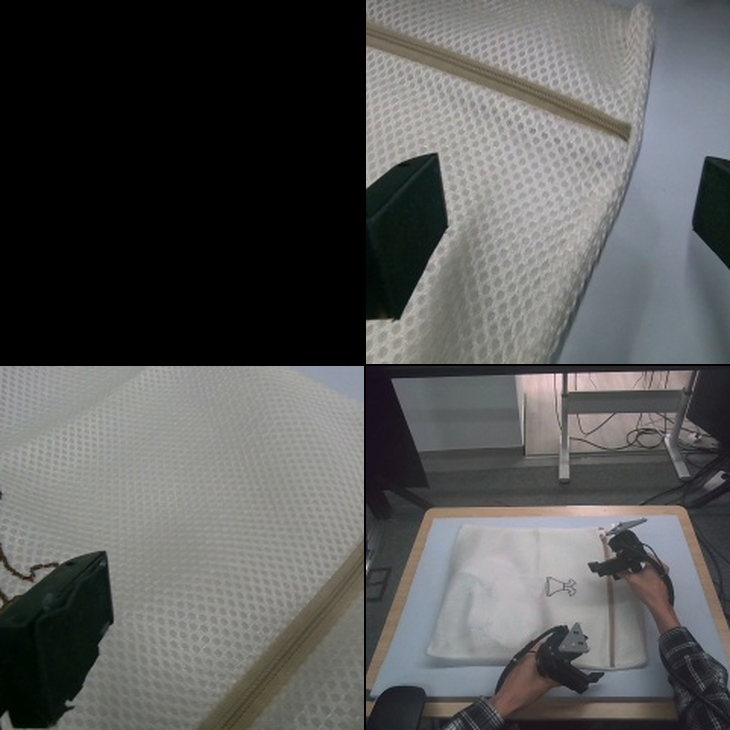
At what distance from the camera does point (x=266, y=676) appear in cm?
11.8
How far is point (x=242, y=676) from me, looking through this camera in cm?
12.0
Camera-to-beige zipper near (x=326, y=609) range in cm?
12.8
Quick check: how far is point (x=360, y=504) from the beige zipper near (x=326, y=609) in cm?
5.8
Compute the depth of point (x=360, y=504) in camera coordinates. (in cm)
14.9
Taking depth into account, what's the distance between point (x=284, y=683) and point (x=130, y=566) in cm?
7.9
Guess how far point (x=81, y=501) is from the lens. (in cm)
16.9
